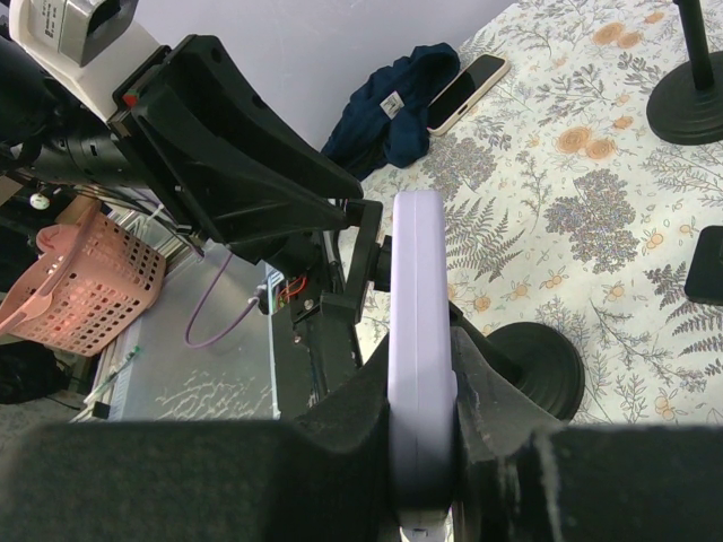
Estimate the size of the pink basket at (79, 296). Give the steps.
Actual span: about 26.1 cm
Edges: (54, 346), (119, 226)
Apparent span = sqrt((119 - 54)^2 + (346 - 226)^2) = 136 px
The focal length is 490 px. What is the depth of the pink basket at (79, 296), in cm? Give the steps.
Distance = focal length * actual span / apparent span = 490 * 26.1 / 136 = 94.0 cm
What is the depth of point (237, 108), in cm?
27.4
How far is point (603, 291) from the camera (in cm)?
43.8
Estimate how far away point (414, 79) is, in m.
0.730
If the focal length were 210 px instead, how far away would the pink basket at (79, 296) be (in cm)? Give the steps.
Distance = focal length * actual span / apparent span = 210 * 26.1 / 136 = 40.3 cm
